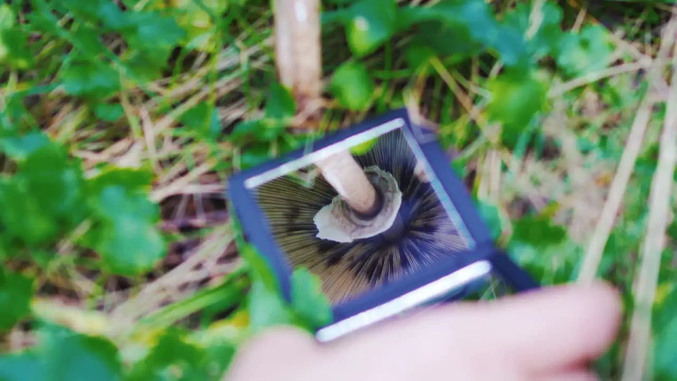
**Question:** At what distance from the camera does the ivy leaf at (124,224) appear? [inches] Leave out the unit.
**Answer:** 9.0

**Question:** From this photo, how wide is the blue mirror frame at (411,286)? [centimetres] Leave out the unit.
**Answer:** 5.4

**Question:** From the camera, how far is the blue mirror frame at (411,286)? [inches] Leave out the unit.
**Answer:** 8.9

